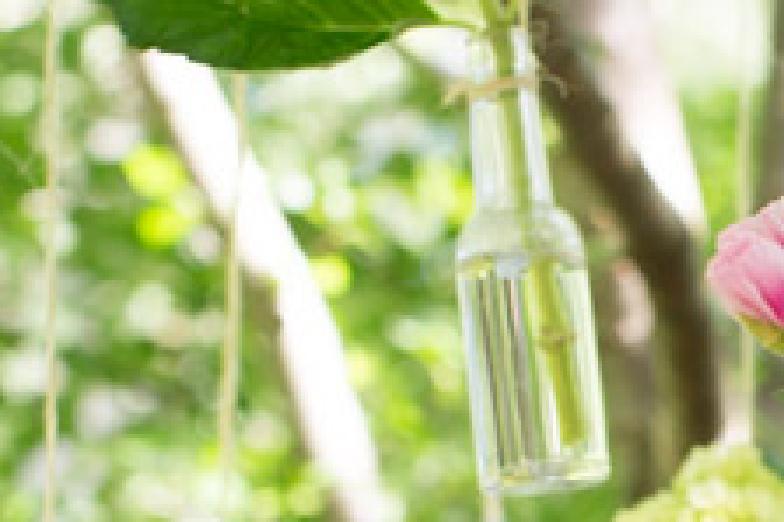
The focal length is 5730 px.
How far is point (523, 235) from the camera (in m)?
2.139
